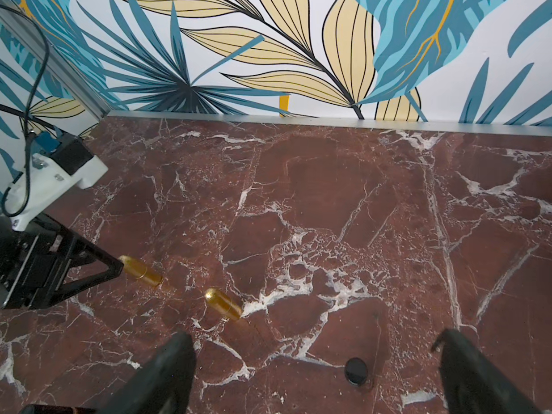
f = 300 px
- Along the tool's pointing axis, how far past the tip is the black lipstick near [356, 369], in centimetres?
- About 9.8 cm along the axis.
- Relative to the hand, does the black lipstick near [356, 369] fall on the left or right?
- Confirmed: right.
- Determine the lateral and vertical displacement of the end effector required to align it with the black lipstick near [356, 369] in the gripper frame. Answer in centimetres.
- Shift 3.4 cm right and 16.4 cm down.
